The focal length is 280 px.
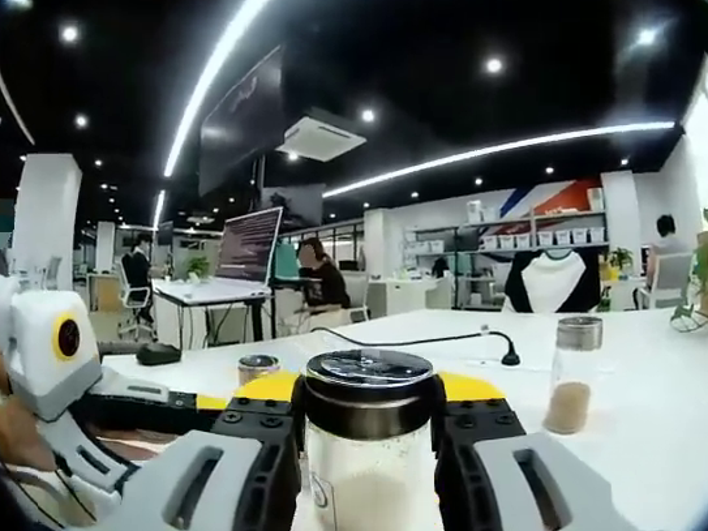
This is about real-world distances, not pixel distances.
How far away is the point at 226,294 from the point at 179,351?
0.24m

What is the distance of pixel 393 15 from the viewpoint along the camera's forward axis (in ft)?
4.81

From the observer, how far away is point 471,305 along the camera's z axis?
4.74 m

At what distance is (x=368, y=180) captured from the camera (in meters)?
4.81

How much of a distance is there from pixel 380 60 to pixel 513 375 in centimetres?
270.2

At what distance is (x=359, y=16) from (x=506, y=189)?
441.3 cm

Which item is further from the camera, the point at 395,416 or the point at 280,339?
the point at 280,339

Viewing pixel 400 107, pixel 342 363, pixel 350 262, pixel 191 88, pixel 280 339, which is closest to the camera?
pixel 342 363

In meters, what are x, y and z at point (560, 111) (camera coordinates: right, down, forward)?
(2.652, -1.973, 2.392)

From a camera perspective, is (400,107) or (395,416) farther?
(400,107)

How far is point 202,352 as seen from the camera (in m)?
0.52

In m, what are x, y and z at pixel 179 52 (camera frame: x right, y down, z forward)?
(-1.658, -1.902, 1.556)

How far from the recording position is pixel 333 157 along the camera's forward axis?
3.64 metres

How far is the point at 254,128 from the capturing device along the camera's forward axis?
0.68 meters

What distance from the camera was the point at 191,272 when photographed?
274.3 cm

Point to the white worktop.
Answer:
[685,422]

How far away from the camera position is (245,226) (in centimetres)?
86.6

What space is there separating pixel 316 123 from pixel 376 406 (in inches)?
122.76

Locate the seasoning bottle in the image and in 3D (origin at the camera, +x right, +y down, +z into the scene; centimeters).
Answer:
(367, 453), at (0.4, 7.3, 8.8)
